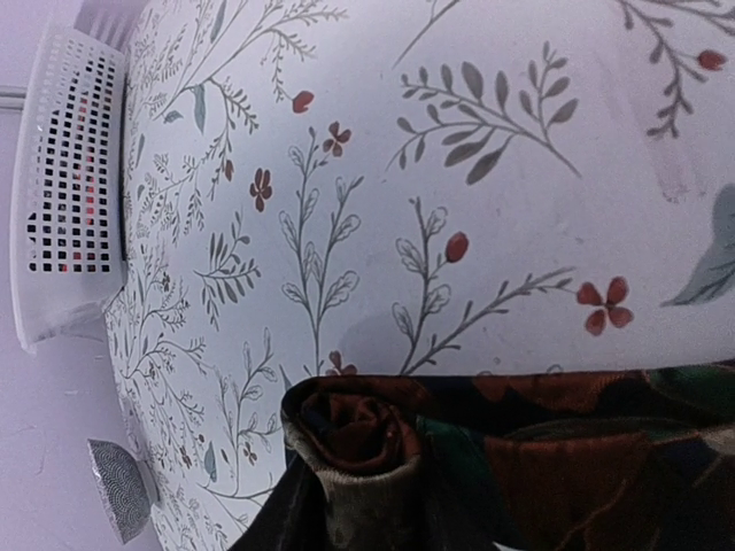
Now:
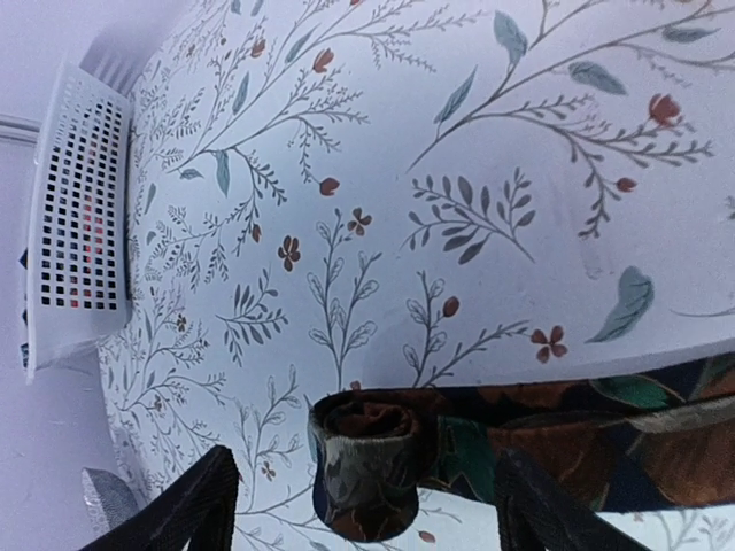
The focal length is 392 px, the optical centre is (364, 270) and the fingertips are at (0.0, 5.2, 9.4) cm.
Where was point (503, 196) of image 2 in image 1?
[528, 83]
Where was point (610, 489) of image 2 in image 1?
[662, 537]
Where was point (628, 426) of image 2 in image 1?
[699, 443]
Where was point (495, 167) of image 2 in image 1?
[514, 43]
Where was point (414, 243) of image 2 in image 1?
[404, 160]
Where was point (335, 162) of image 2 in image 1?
[310, 71]
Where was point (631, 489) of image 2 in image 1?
[694, 538]
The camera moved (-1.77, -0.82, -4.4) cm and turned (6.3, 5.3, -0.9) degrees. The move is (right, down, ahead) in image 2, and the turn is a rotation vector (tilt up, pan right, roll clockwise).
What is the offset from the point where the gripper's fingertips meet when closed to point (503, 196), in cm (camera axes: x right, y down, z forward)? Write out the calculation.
Same point in image 1: (528, 83)
Lens distortion: too large to triangulate
Depth ~ 13.0 cm
Right of the camera ~ 4.9 cm
Down from the camera ~ -2.6 cm
Offset = (right, down, depth) - fingertips = (4.9, -2.6, 13.0) - (0.0, 5.2, 9.4) = (4.9, -7.8, 3.6) cm
Would the fingertips close on that exact spot? no
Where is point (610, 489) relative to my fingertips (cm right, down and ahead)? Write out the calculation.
Same point in image 1: (662, 537)
Lens distortion: too large to triangulate
Depth ~ 8.9 cm
Right of the camera ~ 7.4 cm
Down from the camera ~ 6.6 cm
Offset = (right, down, depth) - fingertips = (7.4, 6.6, 8.9) - (0.0, 5.2, 9.4) = (7.4, 1.4, -0.5) cm
Would the fingertips close on that exact spot? no
